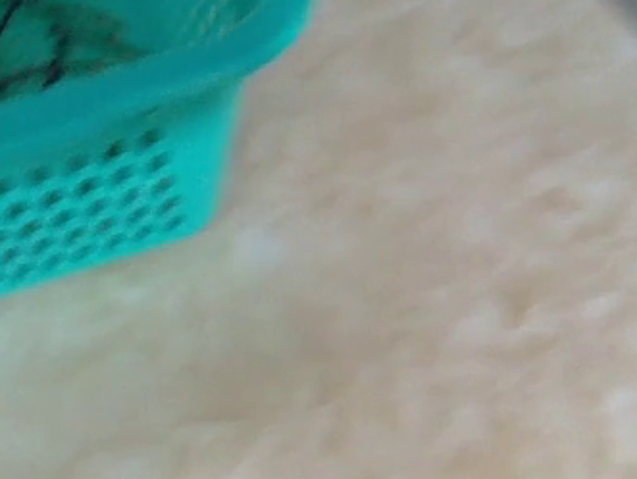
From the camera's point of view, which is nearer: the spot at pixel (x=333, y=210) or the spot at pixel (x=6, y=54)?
The spot at pixel (x=333, y=210) is closer to the camera.
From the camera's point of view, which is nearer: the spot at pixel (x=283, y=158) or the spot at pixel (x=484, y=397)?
The spot at pixel (x=484, y=397) is closer to the camera.
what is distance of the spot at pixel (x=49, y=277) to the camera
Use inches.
The camera is 10.2 inches from the spot at pixel (x=49, y=277).
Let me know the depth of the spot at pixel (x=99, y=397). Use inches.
Looks like 9.4 inches.
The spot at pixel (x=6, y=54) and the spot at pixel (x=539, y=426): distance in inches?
10.6 inches or so.
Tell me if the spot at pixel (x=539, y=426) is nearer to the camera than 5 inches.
No.
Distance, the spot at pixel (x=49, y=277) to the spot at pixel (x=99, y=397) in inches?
It's about 1.9 inches.
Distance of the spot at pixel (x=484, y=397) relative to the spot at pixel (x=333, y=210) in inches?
Around 3.4 inches.
